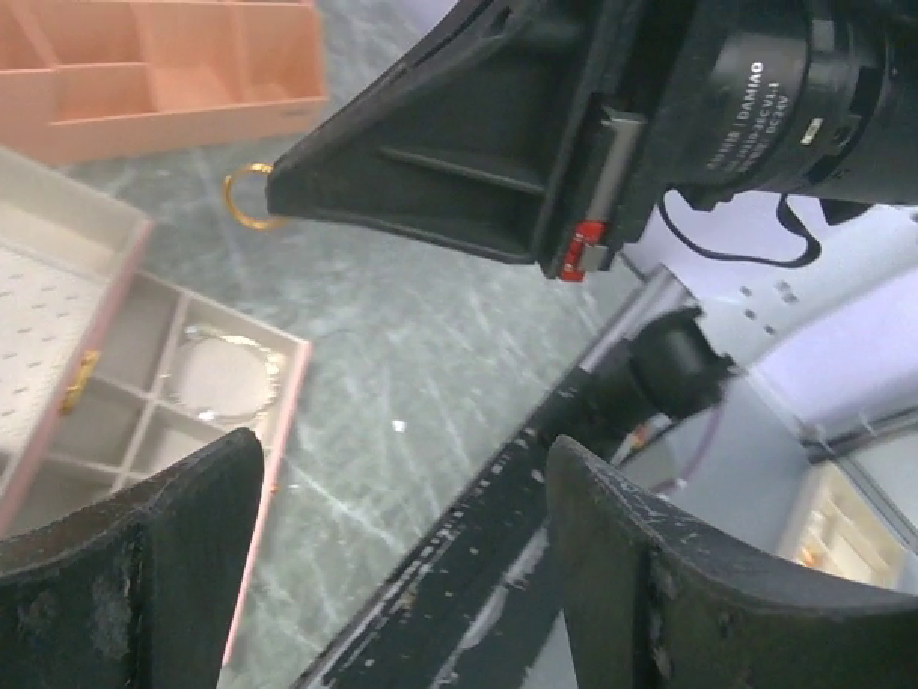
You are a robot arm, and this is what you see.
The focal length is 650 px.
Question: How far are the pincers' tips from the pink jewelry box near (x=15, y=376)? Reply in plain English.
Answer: The straight-line distance between the gripper tips and the pink jewelry box near (x=15, y=376) is 25.9cm.

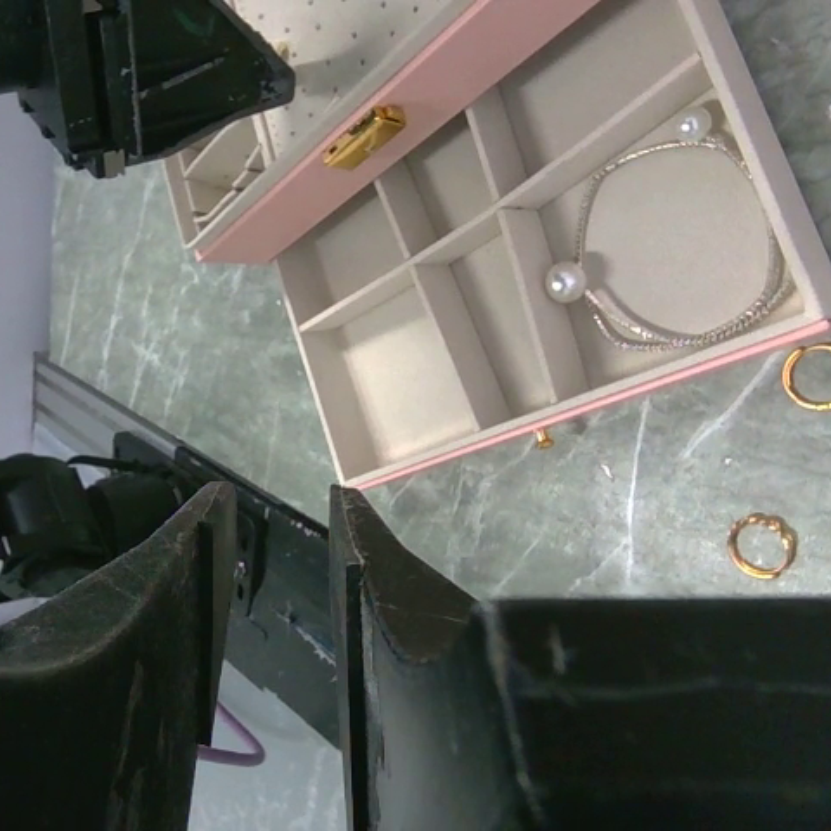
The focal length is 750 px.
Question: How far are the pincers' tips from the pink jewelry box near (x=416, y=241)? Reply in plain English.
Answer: The straight-line distance between the gripper tips and the pink jewelry box near (x=416, y=241) is 20.6cm.

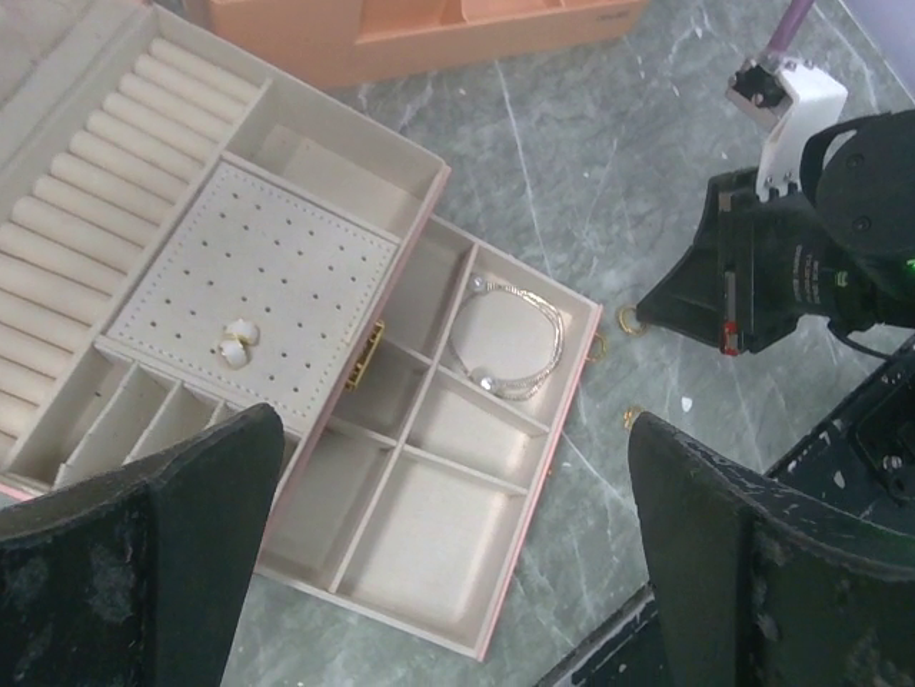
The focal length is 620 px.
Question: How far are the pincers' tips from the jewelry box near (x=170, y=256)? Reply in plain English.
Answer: The straight-line distance between the gripper tips and the jewelry box near (x=170, y=256) is 19.9cm.

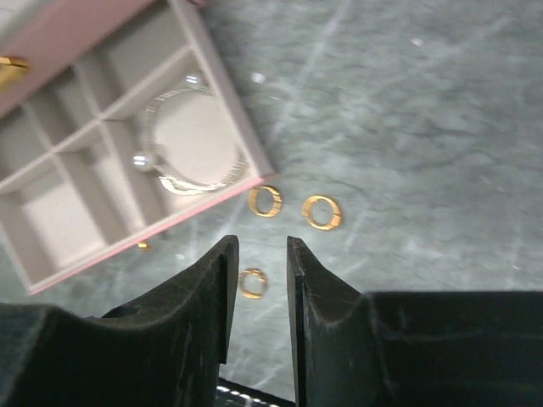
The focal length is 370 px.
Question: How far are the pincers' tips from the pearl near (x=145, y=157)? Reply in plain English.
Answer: The straight-line distance between the gripper tips and the pearl near (x=145, y=157) is 13.9cm.

